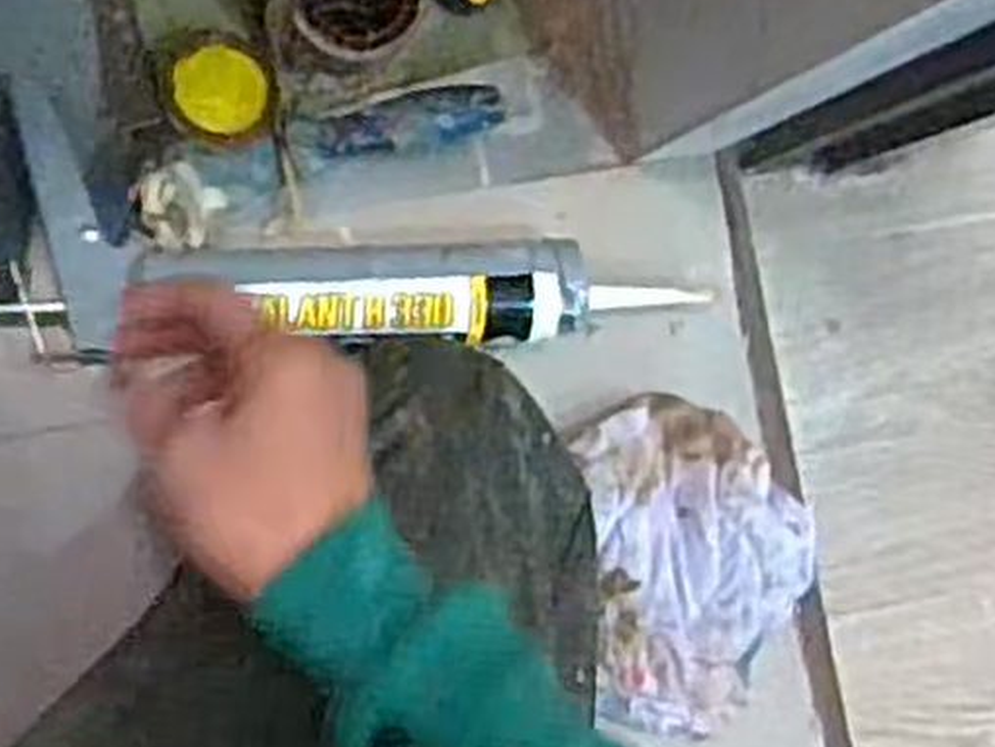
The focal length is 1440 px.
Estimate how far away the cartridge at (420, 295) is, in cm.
76.5
